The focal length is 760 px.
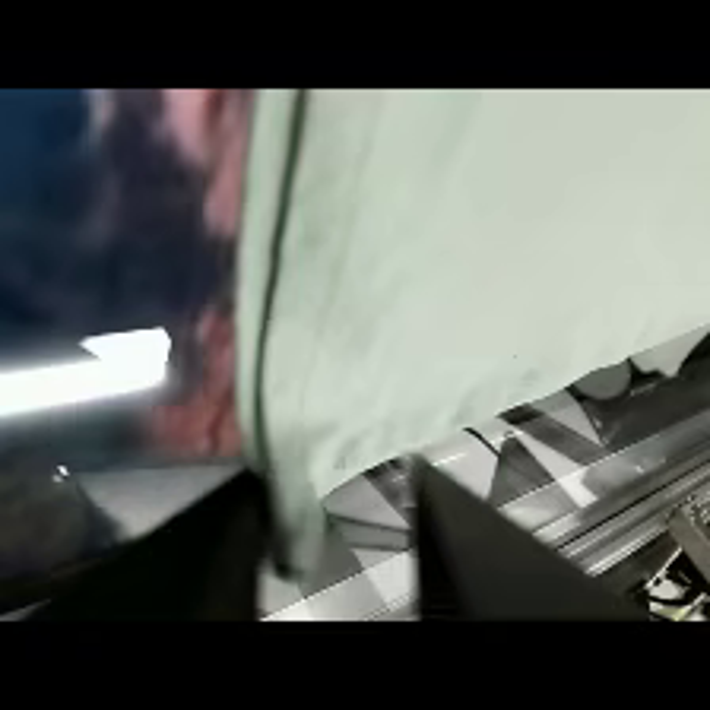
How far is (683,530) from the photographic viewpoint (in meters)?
0.51

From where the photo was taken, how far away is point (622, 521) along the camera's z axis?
0.49m

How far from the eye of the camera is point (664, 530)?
519mm
